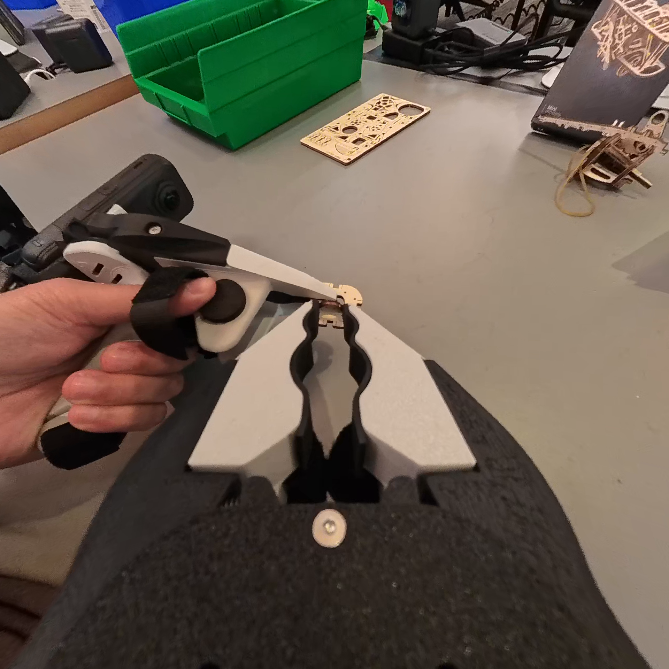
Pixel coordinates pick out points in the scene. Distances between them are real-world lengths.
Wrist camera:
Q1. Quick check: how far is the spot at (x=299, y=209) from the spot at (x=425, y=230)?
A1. approximately 5.4 inches

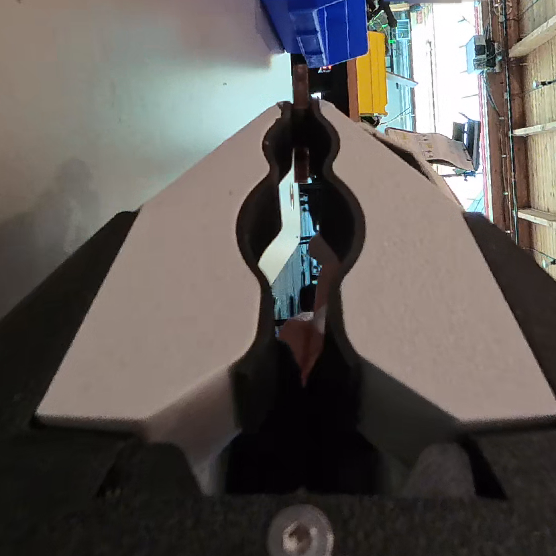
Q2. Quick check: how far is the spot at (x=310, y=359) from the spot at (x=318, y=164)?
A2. approximately 4.3 inches

